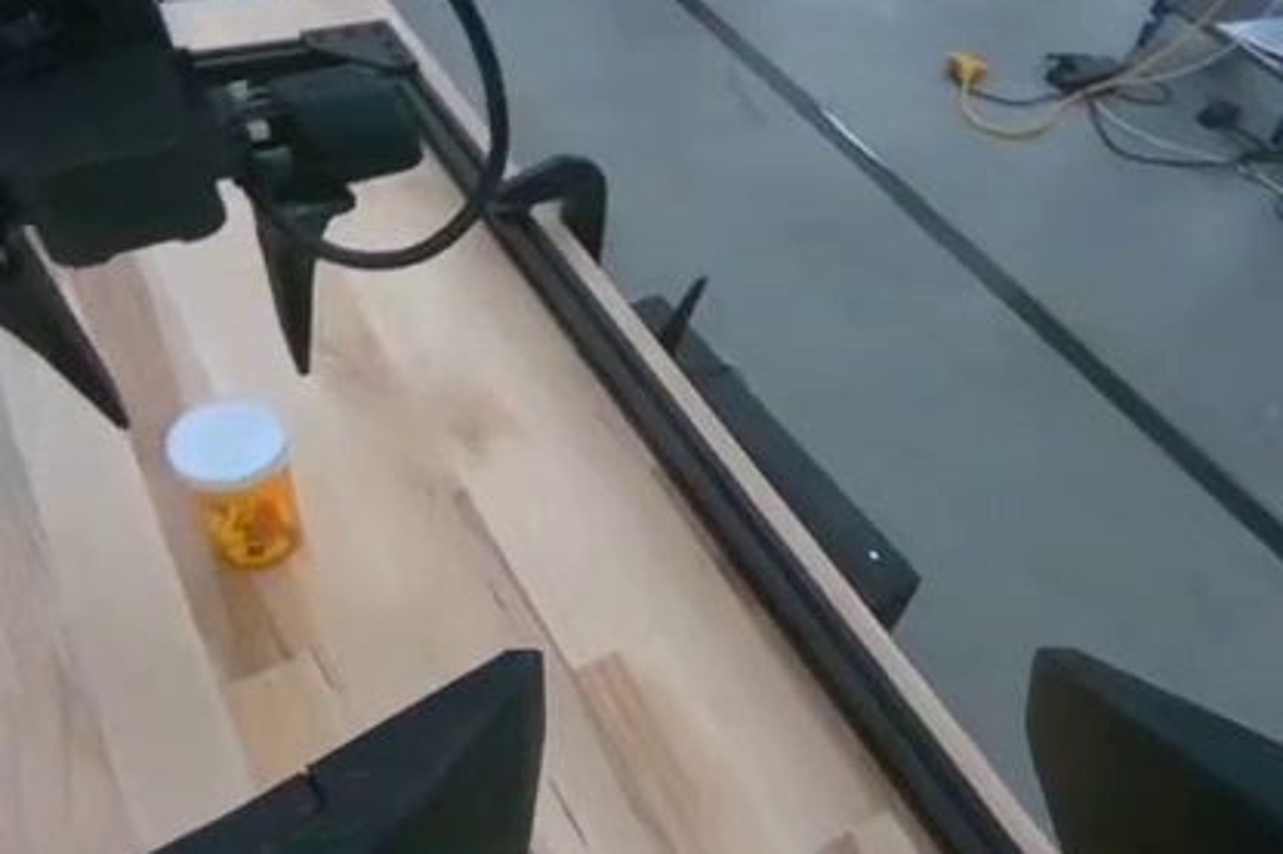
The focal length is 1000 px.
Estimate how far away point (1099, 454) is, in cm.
188.2
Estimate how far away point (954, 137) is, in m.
2.53
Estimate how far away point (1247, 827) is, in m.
0.07
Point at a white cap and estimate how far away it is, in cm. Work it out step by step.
Pixel: (229, 436)
Edges: (168, 443), (285, 443)
Apparent size = 285 - 168 = 117 px
Physical size ≈ 4.5 cm
Distance = focal length * physical size / apparent size = 1000 * 4.5 / 117 = 38.5 cm
